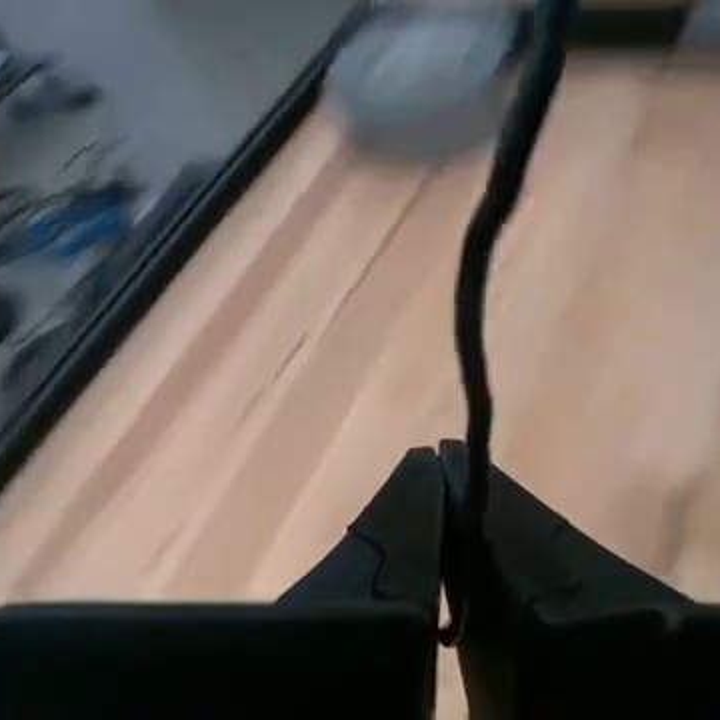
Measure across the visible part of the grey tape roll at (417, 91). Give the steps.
Real span ≈ 12.9 cm
Opposite edges: (325, 86), (503, 86)
Span in the image = 503 - 325 = 178 px
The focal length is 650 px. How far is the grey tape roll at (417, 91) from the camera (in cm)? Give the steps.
Depth = focal length · real span / span in the image = 650 · 12.9 / 178 = 47.1 cm
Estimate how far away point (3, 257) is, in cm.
191.1
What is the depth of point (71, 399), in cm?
41.6
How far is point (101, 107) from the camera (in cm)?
231.1
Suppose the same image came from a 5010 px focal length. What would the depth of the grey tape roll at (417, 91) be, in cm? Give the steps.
Depth = focal length · real span / span in the image = 5010 · 12.9 / 178 = 363.1 cm
